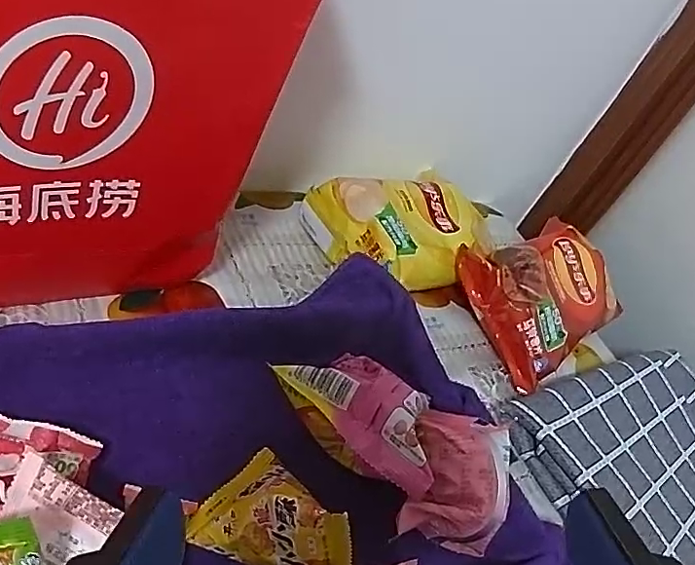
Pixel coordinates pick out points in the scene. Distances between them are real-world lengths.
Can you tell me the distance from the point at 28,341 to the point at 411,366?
0.239m

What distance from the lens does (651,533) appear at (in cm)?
35.8

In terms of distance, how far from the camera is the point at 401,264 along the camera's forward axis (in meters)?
0.443

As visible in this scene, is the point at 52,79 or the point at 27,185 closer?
the point at 52,79

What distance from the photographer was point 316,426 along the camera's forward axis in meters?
0.317

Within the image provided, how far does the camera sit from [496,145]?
61.0cm

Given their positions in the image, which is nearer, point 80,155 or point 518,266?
point 80,155

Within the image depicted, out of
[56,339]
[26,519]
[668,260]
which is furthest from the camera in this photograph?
[668,260]

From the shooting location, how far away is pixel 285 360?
0.374 m

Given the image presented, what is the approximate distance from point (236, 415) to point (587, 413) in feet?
0.877

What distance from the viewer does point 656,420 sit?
0.464 m

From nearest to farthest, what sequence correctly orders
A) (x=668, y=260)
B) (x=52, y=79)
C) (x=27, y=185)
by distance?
1. (x=52, y=79)
2. (x=27, y=185)
3. (x=668, y=260)

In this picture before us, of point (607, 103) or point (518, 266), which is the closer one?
point (518, 266)

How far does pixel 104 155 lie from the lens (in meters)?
0.277

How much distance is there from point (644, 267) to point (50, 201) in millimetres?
624

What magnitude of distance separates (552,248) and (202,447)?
34.5 cm

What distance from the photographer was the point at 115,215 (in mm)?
311

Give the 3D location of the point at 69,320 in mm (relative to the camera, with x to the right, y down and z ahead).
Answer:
(-172, 21, 341)

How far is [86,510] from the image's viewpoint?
22.9 cm

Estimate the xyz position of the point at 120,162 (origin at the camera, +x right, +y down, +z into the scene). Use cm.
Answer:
(-11.5, -6.2, 28.4)

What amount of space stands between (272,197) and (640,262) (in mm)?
439

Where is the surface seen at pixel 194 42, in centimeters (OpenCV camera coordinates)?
(-7.0, -10.9, 25.0)

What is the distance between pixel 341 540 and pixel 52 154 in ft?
0.743
